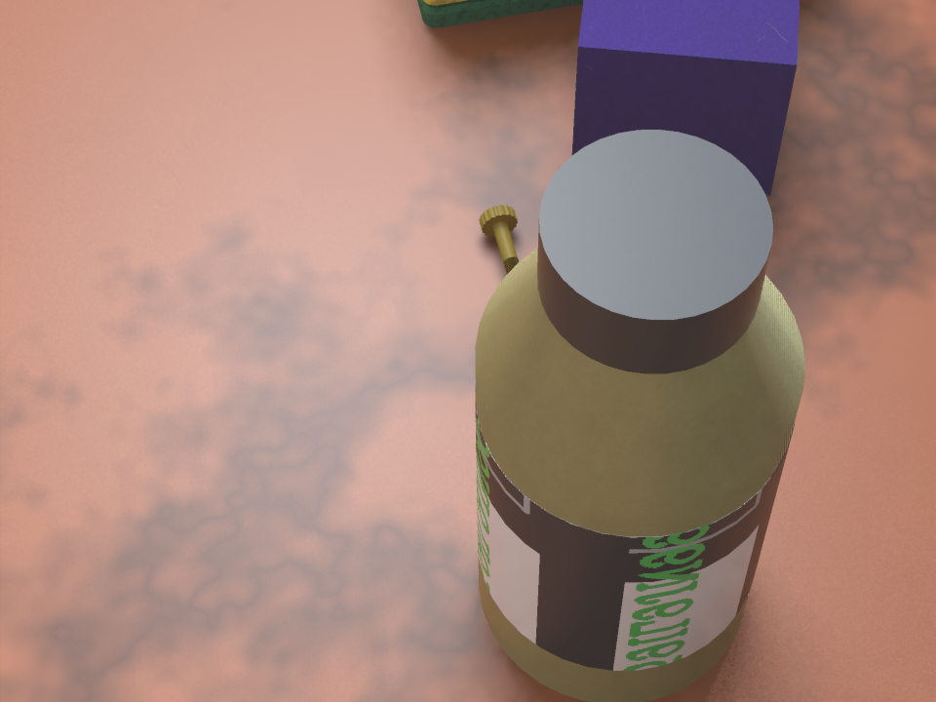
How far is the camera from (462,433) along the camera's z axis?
1.166ft

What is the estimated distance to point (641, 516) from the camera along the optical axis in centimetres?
26.8

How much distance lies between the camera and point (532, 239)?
37.8 centimetres

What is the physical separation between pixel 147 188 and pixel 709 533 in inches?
6.20

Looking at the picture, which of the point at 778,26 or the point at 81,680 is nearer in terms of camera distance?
the point at 81,680

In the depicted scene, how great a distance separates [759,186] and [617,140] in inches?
0.77

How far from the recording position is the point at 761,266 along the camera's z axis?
0.24 m

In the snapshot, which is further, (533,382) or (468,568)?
(468,568)

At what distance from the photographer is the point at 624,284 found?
24.4 cm

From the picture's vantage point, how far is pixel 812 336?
0.37 m

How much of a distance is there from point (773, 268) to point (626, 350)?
0.13 m

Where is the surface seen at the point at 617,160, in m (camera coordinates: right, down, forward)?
(0.020, -0.025, 0.254)

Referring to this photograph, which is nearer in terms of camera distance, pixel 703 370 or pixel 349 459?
pixel 703 370

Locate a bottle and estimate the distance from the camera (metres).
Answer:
[633, 419], 0.258 metres

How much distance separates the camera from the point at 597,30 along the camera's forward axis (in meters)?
0.35

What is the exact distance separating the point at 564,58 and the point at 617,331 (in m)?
0.17

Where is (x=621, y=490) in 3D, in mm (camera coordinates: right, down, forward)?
(21, 19, 264)

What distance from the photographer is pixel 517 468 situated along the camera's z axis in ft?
0.90
